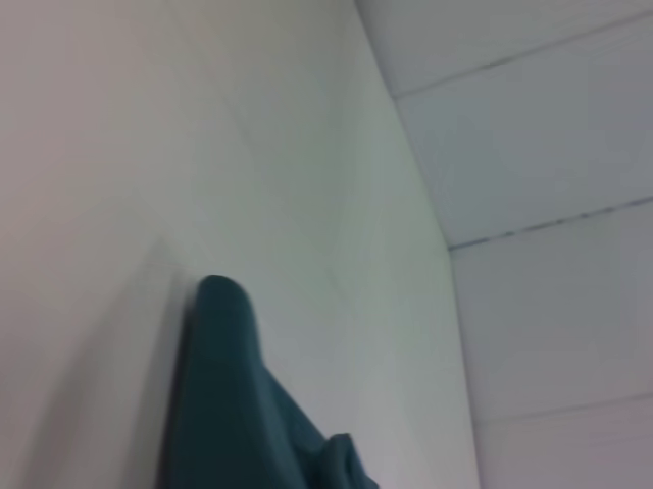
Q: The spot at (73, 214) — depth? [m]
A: 0.231 metres.
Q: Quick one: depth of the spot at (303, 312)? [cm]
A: 42.7 centimetres.
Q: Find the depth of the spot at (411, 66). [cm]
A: 99.5 centimetres.
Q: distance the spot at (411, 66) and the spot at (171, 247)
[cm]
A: 79.4 centimetres.
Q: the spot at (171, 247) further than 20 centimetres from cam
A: Yes.
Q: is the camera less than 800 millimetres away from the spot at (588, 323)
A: No.
